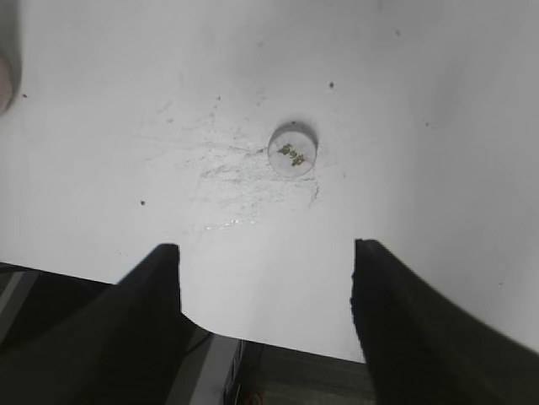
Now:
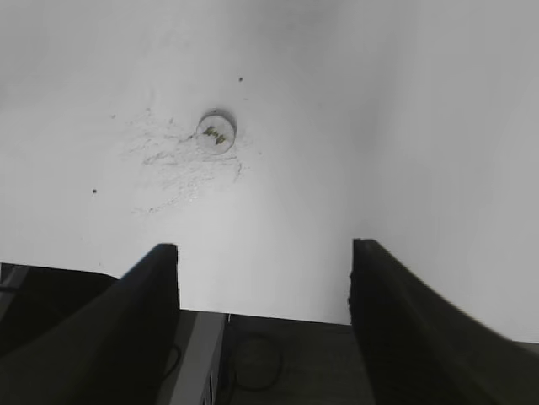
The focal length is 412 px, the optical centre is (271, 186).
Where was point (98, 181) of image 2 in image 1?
[146, 193]
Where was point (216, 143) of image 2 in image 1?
[293, 164]
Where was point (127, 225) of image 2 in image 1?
[177, 244]
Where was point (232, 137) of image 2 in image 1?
[313, 157]
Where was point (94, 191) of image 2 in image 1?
[142, 202]
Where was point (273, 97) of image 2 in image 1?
[369, 109]
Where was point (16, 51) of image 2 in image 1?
[52, 30]
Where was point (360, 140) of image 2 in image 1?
[473, 171]
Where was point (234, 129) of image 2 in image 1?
[316, 146]
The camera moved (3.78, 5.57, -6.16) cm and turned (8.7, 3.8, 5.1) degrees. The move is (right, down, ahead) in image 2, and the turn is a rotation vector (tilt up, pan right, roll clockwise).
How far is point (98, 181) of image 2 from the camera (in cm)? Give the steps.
Same point in image 1: (146, 193)
Lens distortion: small
Without the rotation = (146, 193) rotated by (-8.7, -3.8, -5.1) degrees = (117, 270)
Disparity in y = 270 - 181 = 89 px
Pixels from centre = 270 - 186 = 84 px
Depth = (focal length * move down - pixels from centre * move ahead) / disparity = (412 * 5.57 - 84 * (-6.16)) / 89 = (2294.84 - (-517.44)) / 89 = 2812.28 / 89 = 31.6 cm
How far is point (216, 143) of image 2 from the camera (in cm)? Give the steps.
Same point in image 1: (293, 164)
Lens distortion: small
Without the rotation = (293, 164) rotated by (-8.7, -3.8, -5.1) degrees = (266, 226)
Disparity in y = 226 - 143 = 83 px
Pixels from centre = 226 - 186 = 40 px
Depth = (focal length * move down - pixels from centre * move ahead) / disparity = (412 * 5.57 - 40 * (-6.16)) / 83 = (2294.84 - (-246.4)) / 83 = 2541.24 / 83 = 30.6 cm
